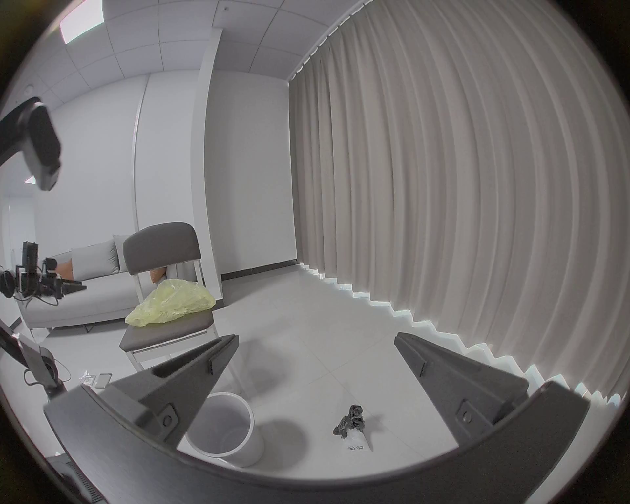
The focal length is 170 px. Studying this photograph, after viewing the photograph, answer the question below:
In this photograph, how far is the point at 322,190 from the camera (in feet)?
5.642

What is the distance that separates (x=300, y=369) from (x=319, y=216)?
1.514 meters

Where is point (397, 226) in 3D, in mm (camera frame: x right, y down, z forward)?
(578, -180, 1108)

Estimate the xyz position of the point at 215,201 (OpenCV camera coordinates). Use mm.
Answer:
(-1218, -623, 1848)

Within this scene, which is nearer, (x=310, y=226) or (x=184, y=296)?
(x=184, y=296)

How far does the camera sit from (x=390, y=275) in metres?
1.257

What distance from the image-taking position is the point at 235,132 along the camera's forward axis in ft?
5.904

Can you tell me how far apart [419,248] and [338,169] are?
3.322 ft

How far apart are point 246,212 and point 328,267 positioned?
124.0 centimetres

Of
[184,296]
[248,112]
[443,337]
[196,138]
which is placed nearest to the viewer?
[184,296]

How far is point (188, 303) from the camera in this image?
0.539 metres

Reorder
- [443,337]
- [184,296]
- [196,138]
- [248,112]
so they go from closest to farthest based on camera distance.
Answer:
[184,296], [443,337], [196,138], [248,112]

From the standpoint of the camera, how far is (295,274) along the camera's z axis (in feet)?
7.251

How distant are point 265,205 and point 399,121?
1796 mm

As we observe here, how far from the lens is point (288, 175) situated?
2.285 m

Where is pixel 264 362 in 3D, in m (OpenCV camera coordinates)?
(-0.285, 0.619, 0.839)

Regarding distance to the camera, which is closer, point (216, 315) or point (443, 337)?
point (443, 337)

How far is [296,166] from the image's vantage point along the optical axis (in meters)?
2.166

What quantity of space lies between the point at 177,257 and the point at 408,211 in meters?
1.365

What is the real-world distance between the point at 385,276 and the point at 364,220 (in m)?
0.490

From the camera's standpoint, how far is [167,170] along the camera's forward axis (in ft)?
3.731

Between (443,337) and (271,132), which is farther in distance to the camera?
(271,132)

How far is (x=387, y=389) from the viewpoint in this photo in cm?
61.9
